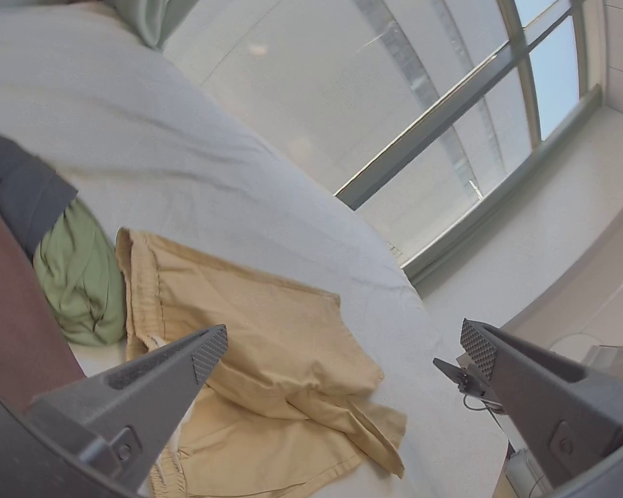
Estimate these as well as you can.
Given 0.4m, is point [181, 298] nearer the camera than that?
A: No B: Yes
=> B
Point [408, 52]: how much farther than point [294, 314]?
A: 1.79m B: 0.54m C: 0.98m D: 0.29m
=> B
Report the depth value at point [141, 94].
A: 0.47m B: 1.49m C: 0.83m
=> A
does point [453, 67] sit closer to the lens than point [118, 89] does
A: Yes B: No
=> B
depth of point [481, 15]
A: 0.57m B: 0.86m
=> B
What is the direct line distance between point [294, 314] and point [181, 298]?
A: 0.95m B: 0.26m C: 0.50m
=> B
